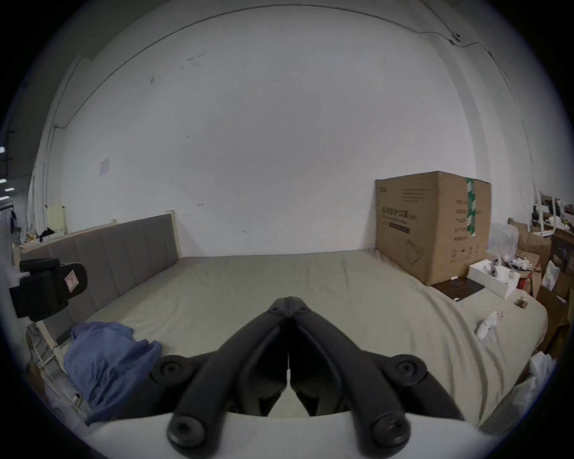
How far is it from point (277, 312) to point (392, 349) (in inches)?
17.23

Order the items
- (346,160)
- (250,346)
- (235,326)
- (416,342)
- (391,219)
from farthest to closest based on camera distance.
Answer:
(346,160) → (391,219) → (235,326) → (416,342) → (250,346)

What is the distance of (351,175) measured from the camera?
3.480 ft

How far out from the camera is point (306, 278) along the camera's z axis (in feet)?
2.559

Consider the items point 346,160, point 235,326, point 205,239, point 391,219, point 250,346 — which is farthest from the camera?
point 205,239

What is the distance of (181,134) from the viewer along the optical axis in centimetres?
102.1

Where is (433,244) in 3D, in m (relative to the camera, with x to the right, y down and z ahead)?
(0.615, 0.061, 0.535)

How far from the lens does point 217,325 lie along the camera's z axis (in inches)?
18.34

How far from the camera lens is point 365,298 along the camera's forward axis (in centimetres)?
56.4

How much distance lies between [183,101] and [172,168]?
595 millimetres

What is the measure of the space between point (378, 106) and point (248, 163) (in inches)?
41.95

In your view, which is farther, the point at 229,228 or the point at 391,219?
the point at 229,228

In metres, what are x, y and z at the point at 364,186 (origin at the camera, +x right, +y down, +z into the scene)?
(0.538, -0.303, 1.070)

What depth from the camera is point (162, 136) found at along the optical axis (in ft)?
3.333

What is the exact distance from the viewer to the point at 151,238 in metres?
0.860

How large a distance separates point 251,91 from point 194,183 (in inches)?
31.84

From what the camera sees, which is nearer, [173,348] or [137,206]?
[173,348]

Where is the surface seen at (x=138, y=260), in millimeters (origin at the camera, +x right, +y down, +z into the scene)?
(-859, 178, 729)

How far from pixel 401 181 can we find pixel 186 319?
3.805 feet

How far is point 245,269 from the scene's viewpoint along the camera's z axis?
0.921 m

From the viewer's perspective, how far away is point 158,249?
3.032 feet

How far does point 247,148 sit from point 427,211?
1106 mm

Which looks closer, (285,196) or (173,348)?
(173,348)
